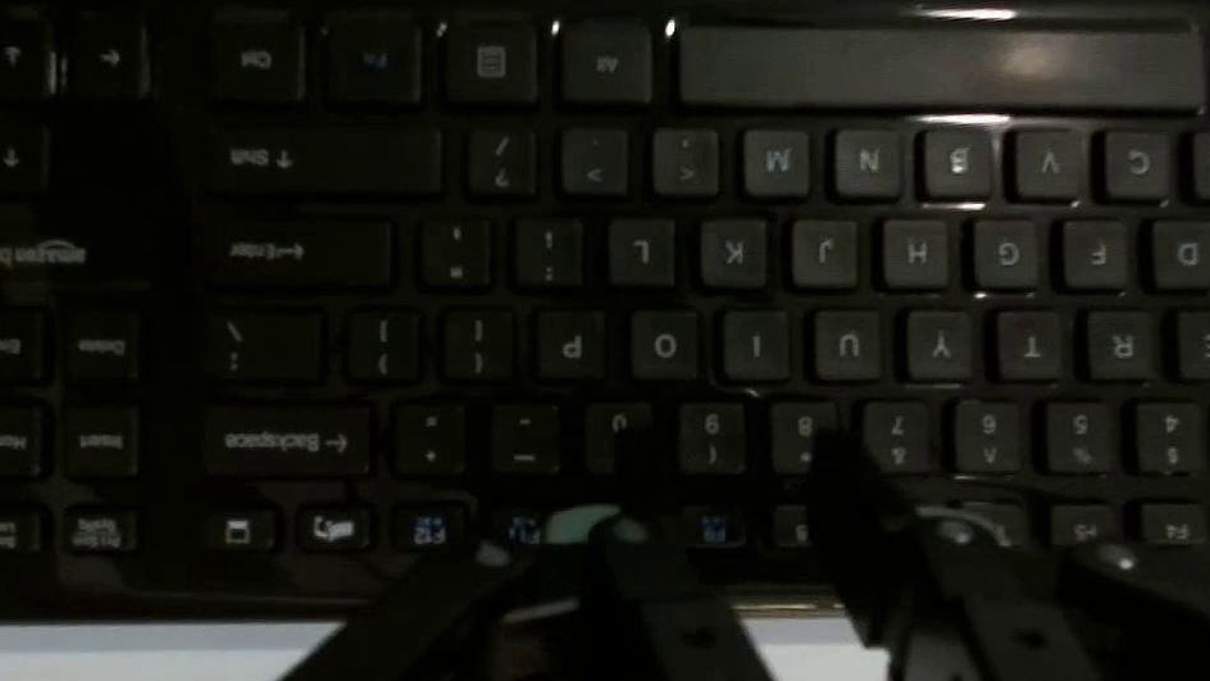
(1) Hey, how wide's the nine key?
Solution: 14 mm
